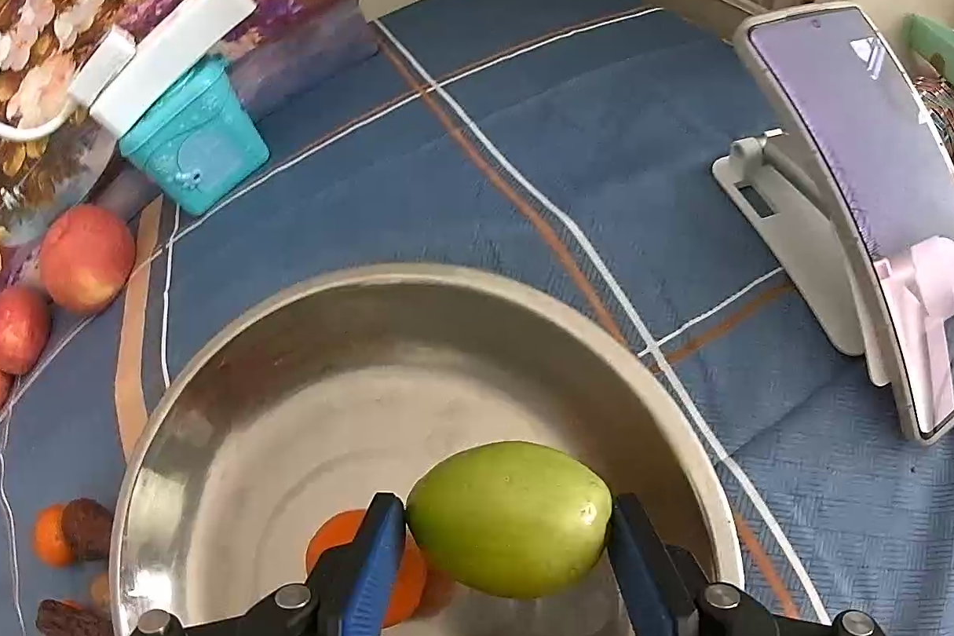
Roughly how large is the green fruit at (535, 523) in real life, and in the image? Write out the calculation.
Physical span ≈ 4.9 cm
Edge pixels: (408, 498), (605, 538)
Span in the image = √((605 − 408)² + (538 − 498)²) = 201 px
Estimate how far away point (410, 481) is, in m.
0.169
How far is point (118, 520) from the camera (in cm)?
15.0
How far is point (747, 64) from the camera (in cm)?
11.8
